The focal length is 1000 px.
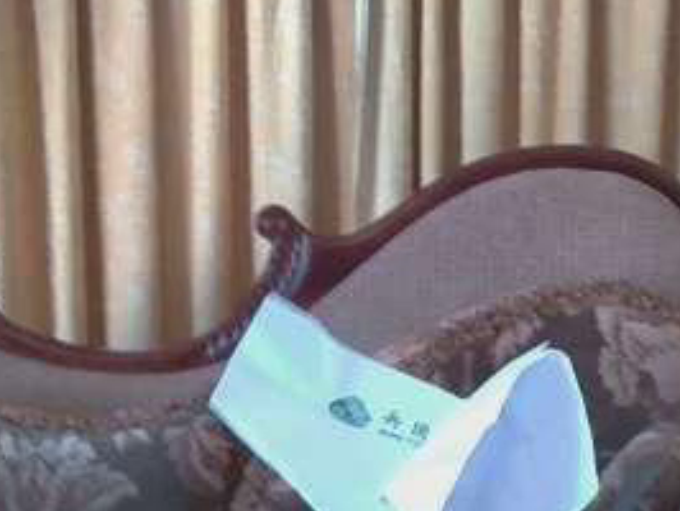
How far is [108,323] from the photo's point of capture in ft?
7.771

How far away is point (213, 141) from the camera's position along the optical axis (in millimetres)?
2310

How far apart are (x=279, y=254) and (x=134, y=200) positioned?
0.633 m

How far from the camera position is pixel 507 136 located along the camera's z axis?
7.661 feet

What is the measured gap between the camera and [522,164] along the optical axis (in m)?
1.771

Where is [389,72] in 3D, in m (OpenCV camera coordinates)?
(0.113, -0.408, 2.281)

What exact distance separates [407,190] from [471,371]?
33.25 inches

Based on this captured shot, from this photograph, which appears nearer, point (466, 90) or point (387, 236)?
point (387, 236)

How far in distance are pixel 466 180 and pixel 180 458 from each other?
695 millimetres

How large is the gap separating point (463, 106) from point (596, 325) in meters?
0.939

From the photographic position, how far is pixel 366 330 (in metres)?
1.733

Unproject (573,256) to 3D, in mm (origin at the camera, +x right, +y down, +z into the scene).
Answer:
(399, 3, 1700)

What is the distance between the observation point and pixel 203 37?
7.508 ft

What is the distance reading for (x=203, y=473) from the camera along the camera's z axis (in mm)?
1571

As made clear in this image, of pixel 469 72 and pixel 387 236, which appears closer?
pixel 387 236

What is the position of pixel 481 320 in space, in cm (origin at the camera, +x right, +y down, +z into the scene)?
(21.9, 10.2, 154.0)

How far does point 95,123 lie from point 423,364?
1153 mm

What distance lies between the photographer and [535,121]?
2.335m

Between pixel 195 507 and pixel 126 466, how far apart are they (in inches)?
4.96

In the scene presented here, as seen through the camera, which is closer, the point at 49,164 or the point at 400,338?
the point at 400,338

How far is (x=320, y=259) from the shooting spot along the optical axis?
71.59 inches
